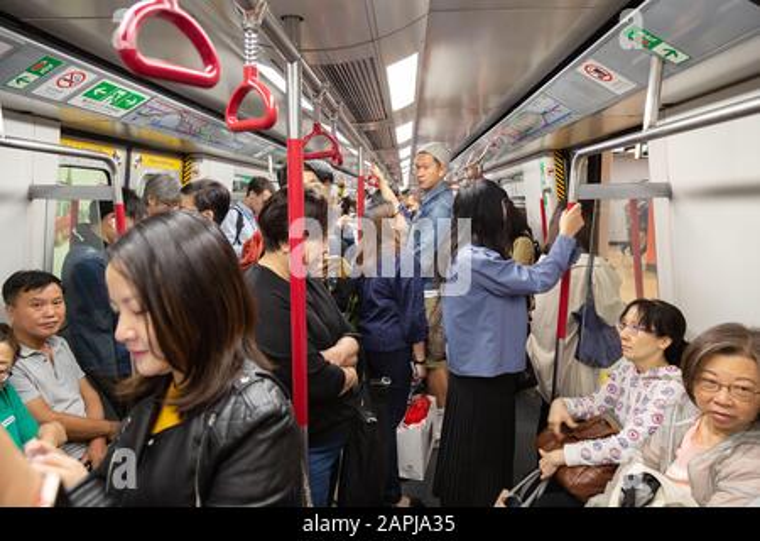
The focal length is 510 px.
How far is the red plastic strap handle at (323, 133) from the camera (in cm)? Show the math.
Edge pixels: (317, 121), (317, 159)
Real size ~ 17.5 cm
Apparent size = 159 - 121 = 38 px
Depth = focal length * real size / apparent size = 510 * 17.5 / 38 = 234.9 cm
